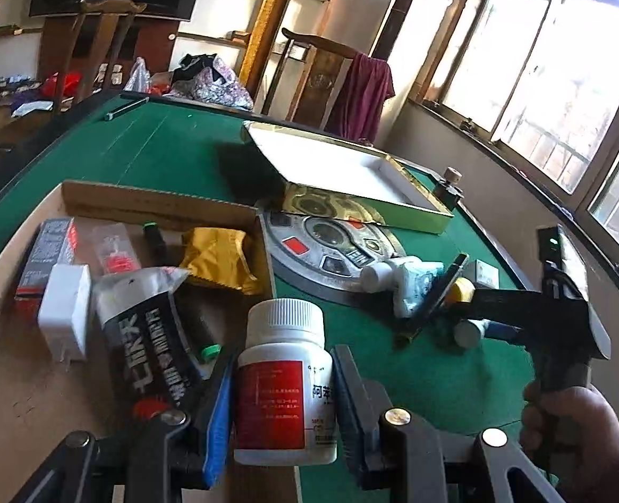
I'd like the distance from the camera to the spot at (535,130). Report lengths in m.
1.341 meters.

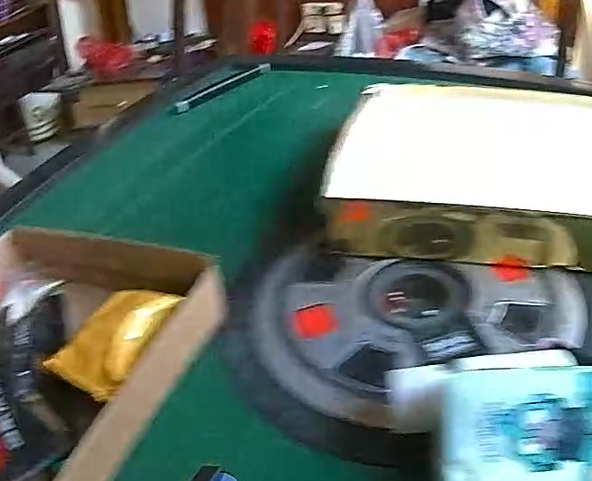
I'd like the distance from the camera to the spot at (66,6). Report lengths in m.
2.822 meters.

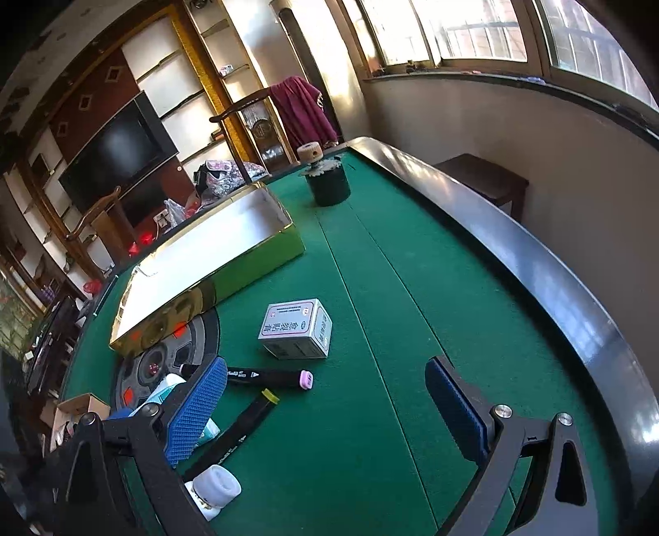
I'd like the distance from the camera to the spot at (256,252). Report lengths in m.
0.273 meters.

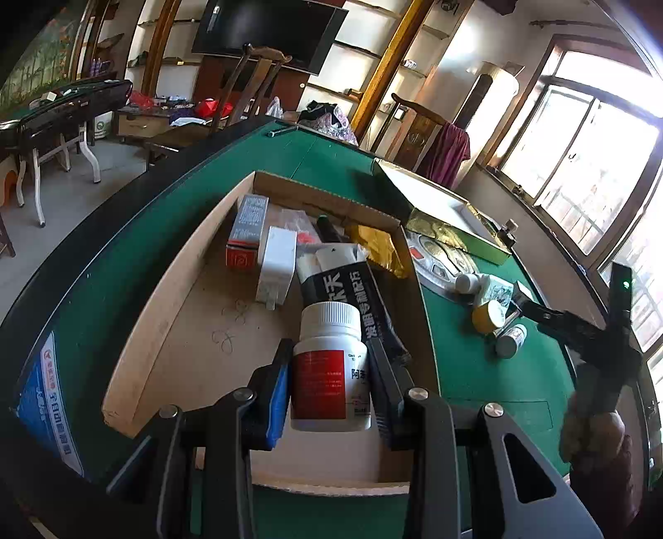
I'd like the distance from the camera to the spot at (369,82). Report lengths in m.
1.684 meters.

